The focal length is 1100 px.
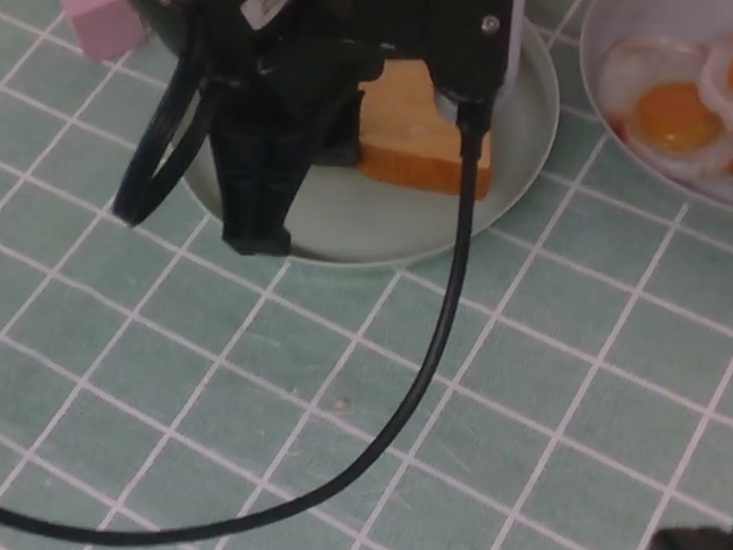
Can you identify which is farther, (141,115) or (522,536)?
(141,115)

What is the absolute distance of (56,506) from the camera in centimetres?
45.5

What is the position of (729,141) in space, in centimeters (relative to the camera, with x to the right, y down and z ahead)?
(16.7, -6.1, 52.7)

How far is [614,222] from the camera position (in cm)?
51.8

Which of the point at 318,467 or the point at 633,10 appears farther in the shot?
the point at 633,10

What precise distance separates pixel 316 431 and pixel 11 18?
0.30 m

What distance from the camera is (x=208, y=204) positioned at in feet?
1.71

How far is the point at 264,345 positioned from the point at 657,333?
0.562 feet

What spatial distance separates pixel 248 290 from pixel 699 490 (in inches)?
8.35

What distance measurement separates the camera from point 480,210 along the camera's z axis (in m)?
0.52

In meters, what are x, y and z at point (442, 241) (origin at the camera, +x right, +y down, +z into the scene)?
(0.035, -0.015, 0.511)

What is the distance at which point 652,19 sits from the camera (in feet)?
1.90

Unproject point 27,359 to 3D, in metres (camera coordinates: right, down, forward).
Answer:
(-0.155, 0.038, 0.493)

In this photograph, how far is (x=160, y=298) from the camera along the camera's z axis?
1.663 ft

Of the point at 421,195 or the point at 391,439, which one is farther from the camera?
the point at 421,195

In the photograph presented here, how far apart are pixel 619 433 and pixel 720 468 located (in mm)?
41

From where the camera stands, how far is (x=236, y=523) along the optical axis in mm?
446

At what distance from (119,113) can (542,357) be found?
0.25 metres

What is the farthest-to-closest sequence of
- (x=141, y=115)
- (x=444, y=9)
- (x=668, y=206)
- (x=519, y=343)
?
(x=141, y=115)
(x=668, y=206)
(x=519, y=343)
(x=444, y=9)

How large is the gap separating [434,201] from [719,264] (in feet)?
0.42

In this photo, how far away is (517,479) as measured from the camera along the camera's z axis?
1.490ft

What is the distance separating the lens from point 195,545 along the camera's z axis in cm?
44.4

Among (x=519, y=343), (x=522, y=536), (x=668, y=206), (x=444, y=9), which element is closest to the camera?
(x=444, y=9)
